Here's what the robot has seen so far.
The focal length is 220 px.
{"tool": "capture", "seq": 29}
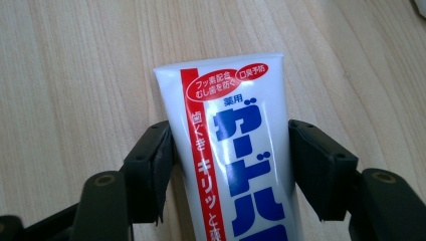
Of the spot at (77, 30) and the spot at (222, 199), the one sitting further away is the spot at (77, 30).
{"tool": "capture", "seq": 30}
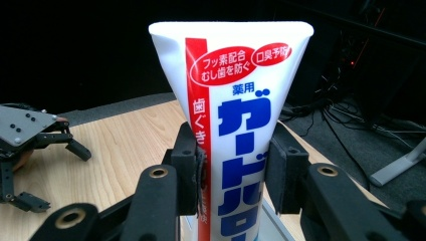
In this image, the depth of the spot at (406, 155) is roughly 1439 millimetres.
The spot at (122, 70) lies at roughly 1078 millimetres from the camera.
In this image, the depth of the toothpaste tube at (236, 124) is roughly 79 millimetres.
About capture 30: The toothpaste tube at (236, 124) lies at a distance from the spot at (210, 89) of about 17 millimetres.
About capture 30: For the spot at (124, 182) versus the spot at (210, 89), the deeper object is the spot at (124, 182).
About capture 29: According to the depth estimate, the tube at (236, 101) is 91 millimetres from the camera.
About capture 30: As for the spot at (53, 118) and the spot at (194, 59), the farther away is the spot at (53, 118).
